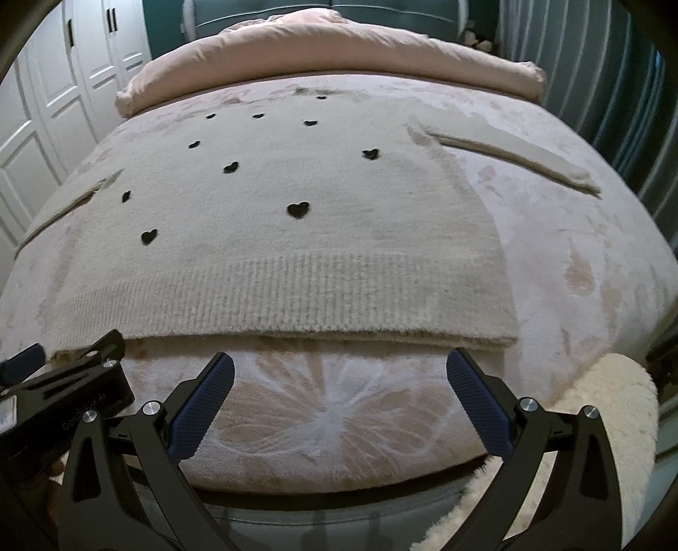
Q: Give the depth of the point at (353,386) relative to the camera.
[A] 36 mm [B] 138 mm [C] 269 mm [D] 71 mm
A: [B] 138 mm
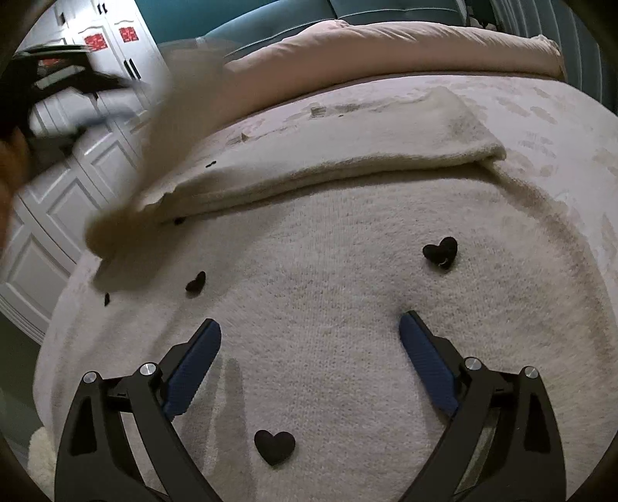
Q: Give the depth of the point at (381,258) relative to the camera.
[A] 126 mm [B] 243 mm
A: [A] 126 mm
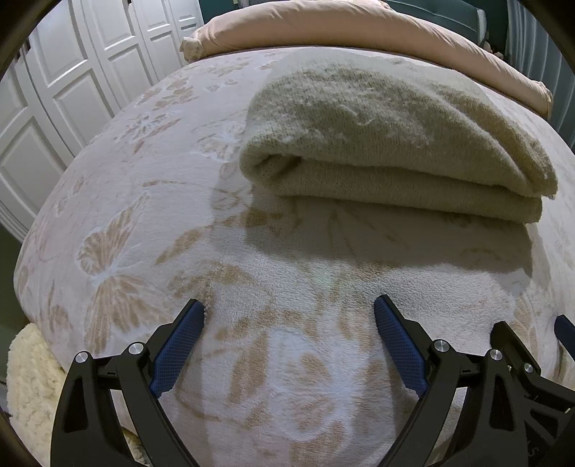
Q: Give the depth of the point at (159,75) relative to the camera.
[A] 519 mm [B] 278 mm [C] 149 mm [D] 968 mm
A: [D] 968 mm
